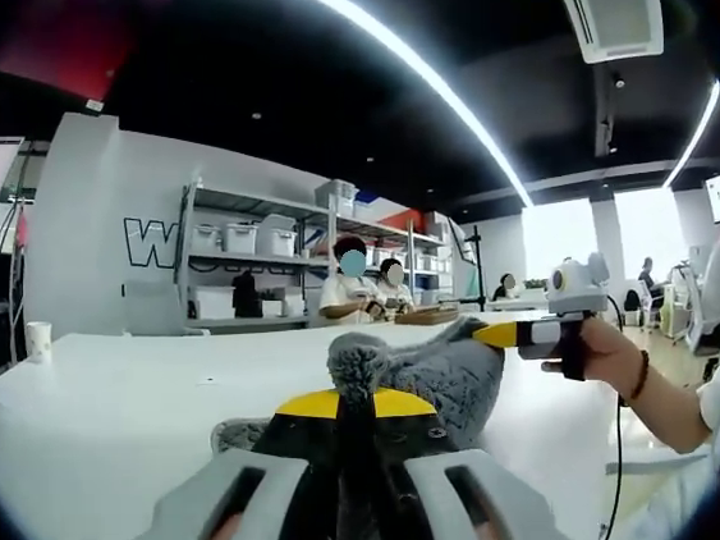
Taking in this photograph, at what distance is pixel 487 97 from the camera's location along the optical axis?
2276mm

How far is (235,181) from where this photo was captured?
2.743 metres

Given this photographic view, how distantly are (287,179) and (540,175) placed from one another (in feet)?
14.215

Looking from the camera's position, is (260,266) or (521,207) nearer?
(260,266)

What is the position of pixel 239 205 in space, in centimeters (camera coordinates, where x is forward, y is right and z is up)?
(248.4, -121.1, 65.3)

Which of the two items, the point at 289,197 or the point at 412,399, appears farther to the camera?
the point at 289,197

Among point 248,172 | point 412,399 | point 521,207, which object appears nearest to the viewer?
point 412,399

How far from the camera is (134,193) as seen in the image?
189.9cm

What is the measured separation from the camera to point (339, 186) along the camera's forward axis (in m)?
3.065

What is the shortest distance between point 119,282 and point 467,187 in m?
5.324

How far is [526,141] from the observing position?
118.28 inches

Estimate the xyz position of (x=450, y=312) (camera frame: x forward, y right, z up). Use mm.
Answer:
(1517, 536, -252)

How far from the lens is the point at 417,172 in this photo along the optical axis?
3.936 metres

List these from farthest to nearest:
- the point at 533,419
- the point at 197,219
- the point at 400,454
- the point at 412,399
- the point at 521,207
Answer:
the point at 521,207, the point at 197,219, the point at 533,419, the point at 412,399, the point at 400,454

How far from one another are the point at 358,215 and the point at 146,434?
11.169 ft

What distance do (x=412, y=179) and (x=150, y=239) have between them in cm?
377.7

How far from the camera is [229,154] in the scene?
2.689m

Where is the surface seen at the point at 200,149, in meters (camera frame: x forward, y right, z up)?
(2.425, -1.784, 1.361)

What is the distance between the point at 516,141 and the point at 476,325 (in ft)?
12.923

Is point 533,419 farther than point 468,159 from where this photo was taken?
No

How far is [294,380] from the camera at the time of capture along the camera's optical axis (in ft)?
1.612

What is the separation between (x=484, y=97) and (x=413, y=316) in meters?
2.525

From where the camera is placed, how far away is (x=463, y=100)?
199.0 cm
